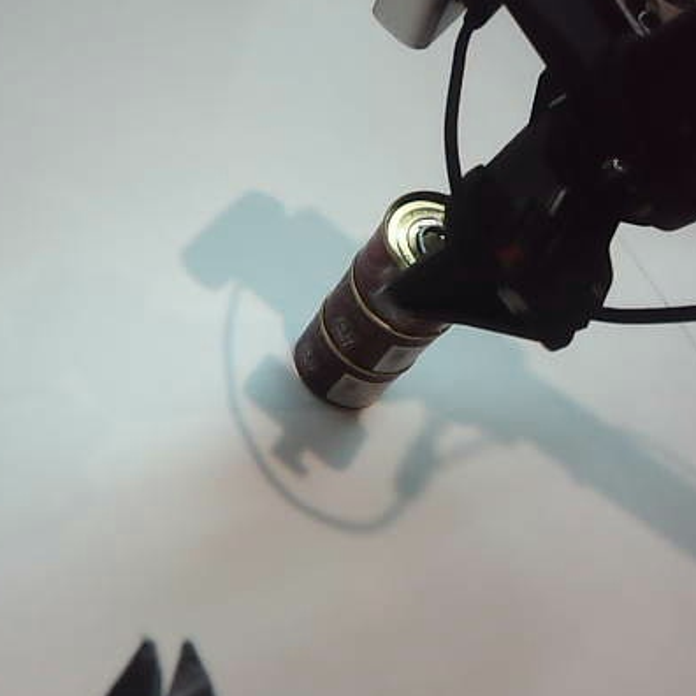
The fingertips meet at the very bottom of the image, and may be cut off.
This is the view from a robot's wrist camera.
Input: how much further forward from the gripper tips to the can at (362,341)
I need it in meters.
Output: The fingertips would draw level with the can at (362,341) after a forward move of 0.257m.
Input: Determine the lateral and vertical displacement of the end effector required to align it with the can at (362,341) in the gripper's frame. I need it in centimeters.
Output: The alignment correction needed for the can at (362,341) in the end effector's frame is 6.1cm right and 9.2cm down.
